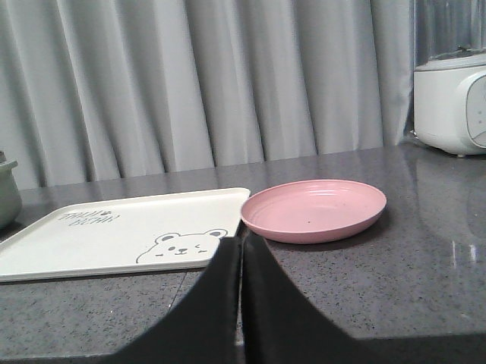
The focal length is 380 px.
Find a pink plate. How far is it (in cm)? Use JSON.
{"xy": [314, 211], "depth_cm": 53.5}
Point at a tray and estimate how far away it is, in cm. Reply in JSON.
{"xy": [164, 231], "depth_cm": 55.4}
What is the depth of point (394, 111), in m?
0.870
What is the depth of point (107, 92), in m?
0.933
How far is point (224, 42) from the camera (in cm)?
86.8
